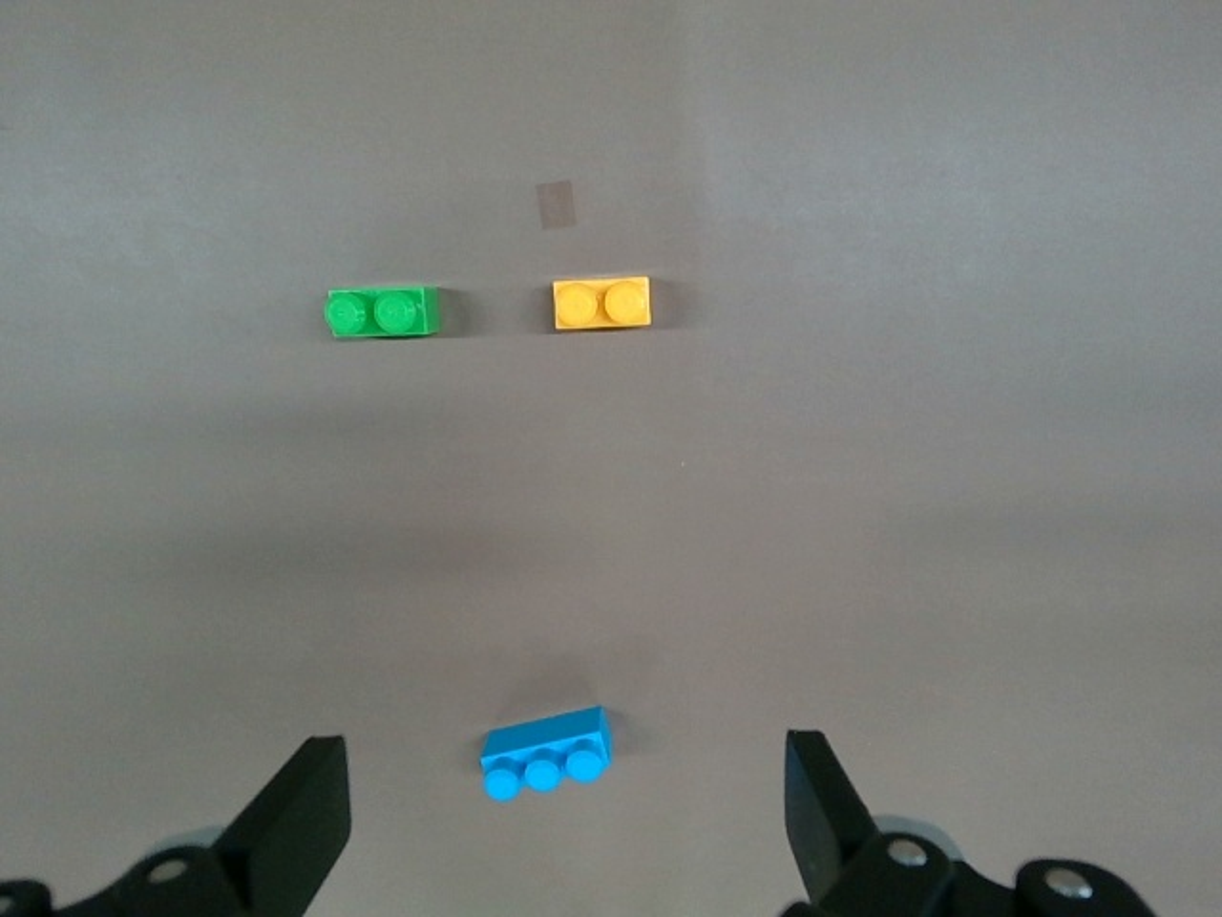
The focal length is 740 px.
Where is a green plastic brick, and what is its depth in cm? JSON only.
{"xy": [384, 310], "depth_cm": 47.3}
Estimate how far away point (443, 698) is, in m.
0.59
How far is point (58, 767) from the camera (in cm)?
60.5
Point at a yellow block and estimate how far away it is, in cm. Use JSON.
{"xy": [596, 300], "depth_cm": 47.1}
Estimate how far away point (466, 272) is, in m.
0.52
